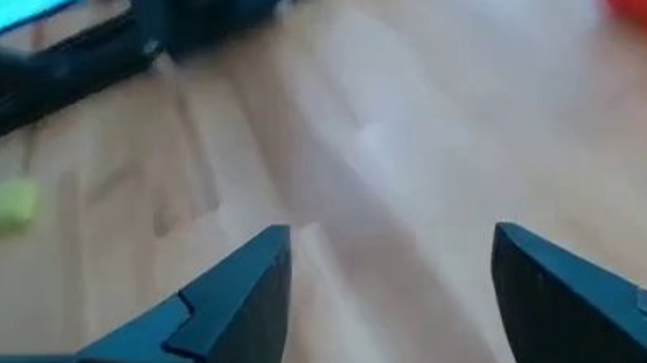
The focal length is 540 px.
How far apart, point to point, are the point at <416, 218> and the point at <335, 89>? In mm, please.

It comes to 121 millimeters.

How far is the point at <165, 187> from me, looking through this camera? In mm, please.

It's about 340 millimeters away.

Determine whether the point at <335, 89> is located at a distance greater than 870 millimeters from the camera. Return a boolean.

False

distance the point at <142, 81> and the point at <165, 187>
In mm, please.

Around 128 millimeters.

